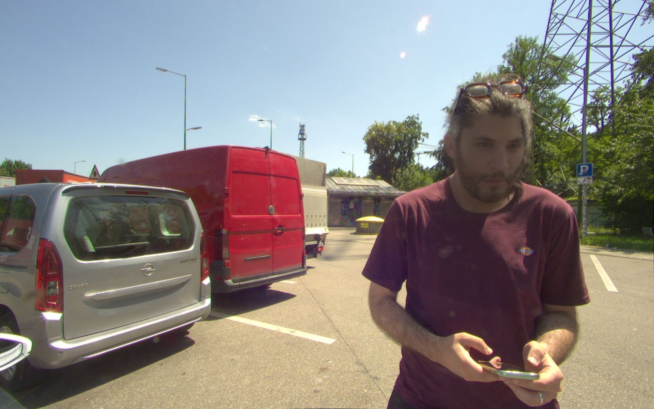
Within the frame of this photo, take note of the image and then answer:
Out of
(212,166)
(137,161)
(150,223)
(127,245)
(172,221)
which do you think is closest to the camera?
(127,245)

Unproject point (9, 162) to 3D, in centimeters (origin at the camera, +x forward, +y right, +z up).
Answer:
(6637, -6307, 915)

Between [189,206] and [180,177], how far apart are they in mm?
1956

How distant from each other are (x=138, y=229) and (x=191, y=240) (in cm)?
57

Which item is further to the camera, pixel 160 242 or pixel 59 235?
pixel 160 242

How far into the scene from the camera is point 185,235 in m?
3.89

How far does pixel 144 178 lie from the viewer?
6.32 meters

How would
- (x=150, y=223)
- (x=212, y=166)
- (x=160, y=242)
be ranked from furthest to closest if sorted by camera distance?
(x=212, y=166)
(x=150, y=223)
(x=160, y=242)

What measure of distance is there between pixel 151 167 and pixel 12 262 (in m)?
3.68

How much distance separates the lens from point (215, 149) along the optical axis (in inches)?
203

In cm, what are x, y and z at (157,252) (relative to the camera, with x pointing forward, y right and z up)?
(337, -171, -41)

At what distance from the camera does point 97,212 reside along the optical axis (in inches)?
118

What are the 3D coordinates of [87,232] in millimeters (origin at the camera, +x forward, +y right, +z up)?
(3080, -2211, -192)

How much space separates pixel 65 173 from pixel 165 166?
2050 centimetres

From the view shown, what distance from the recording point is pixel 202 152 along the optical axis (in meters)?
5.30

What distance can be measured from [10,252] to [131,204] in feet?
3.28

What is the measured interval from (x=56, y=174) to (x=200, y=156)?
21.5 m

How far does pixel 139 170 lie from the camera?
6.46m

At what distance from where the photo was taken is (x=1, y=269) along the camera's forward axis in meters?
2.76

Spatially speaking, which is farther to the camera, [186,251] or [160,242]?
[186,251]

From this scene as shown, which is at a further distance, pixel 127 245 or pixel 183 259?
pixel 183 259

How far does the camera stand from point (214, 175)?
5.06 m

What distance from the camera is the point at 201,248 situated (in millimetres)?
3945
